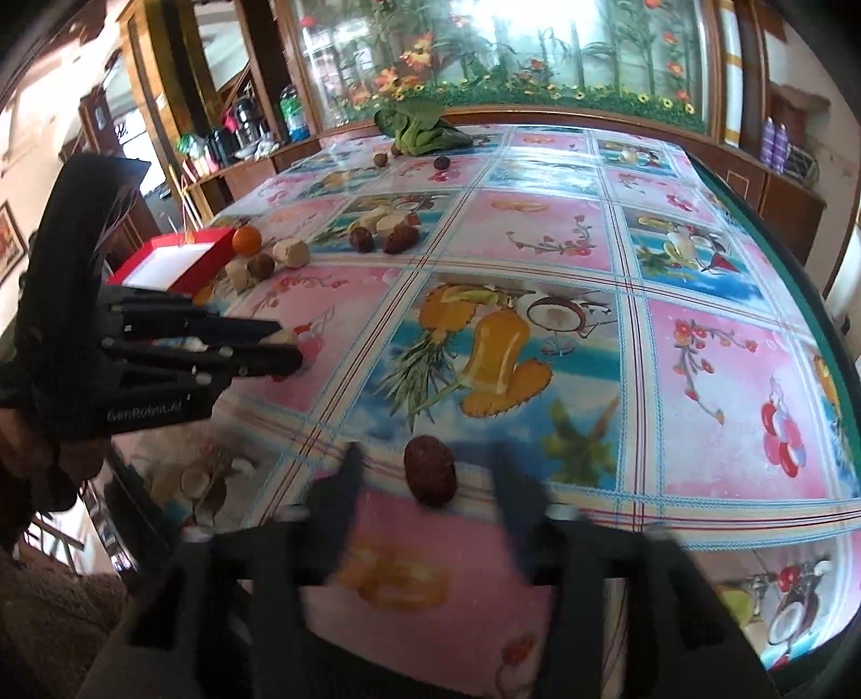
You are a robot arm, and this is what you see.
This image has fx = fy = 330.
The dark brown fruit located at (429, 462) — how long is it? Give it in centimetres. Round it. 3 centimetres
How far does the dark brown fruit located at (429, 462) lie from the point of view of this shot? Give it in centimetres. Round it. 11 centimetres
